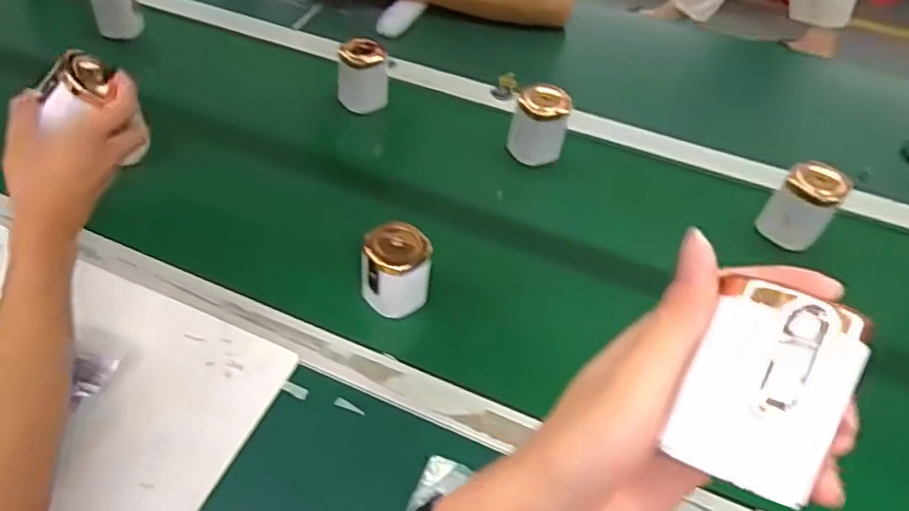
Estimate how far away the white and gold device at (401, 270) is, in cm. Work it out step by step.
Opposite edges: (396, 221), (396, 319)
Physical size ~ 9.2 cm
Apparent size = 319 - 221 = 98 px
Focal length ~ 660 px
Depth = focal length * physical size / apparent size = 660 * 9.2 / 98 = 62.0 cm
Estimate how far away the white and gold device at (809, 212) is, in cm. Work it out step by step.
Opposite edges: (831, 165), (775, 246)
Physical size ~ 10.2 cm
Apparent size = sqrt((831 - 775)**2 + (246 - 165)**2) = 98 px
Depth = focal length * physical size / apparent size = 660 * 10.2 / 98 = 68.7 cm
